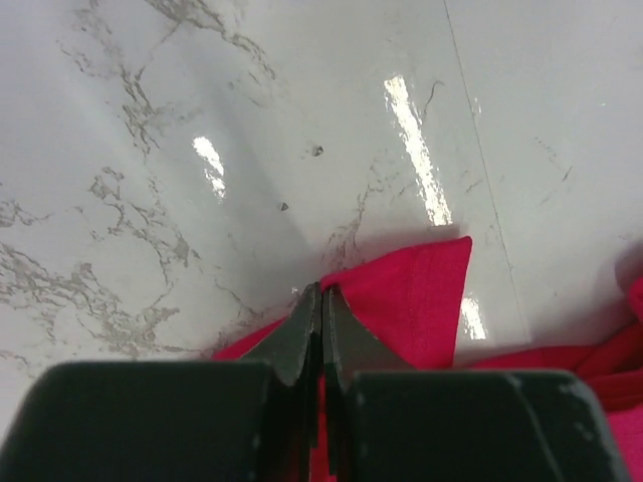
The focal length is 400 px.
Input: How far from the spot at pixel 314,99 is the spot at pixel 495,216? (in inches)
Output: Best guess: 3.2 inches.
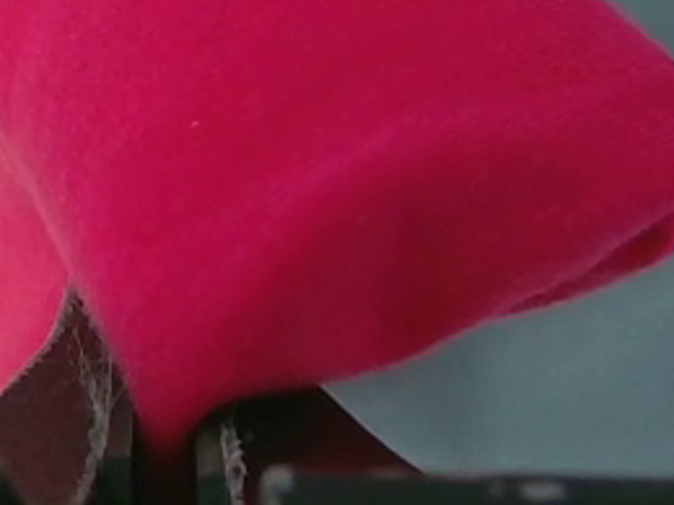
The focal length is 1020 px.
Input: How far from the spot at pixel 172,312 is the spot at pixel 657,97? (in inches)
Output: Best guess: 2.3 inches.
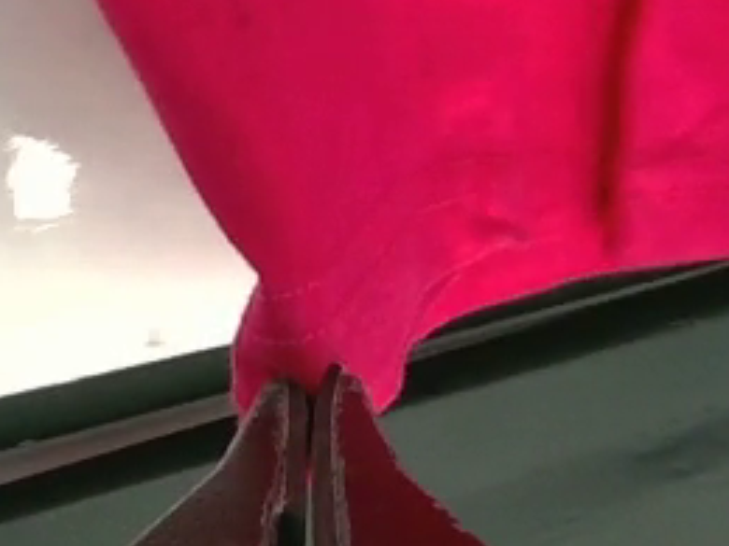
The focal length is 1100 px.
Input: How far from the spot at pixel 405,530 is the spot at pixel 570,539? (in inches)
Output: Best guess: 10.1 inches.
